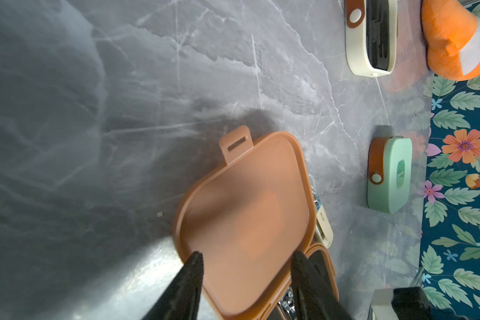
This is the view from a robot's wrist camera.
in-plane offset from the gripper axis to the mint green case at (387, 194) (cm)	right 19.6 / down 7.8
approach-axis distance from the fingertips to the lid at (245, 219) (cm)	3.6
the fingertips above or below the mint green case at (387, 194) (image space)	below
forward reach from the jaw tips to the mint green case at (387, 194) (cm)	14.9
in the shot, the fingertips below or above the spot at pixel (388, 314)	above
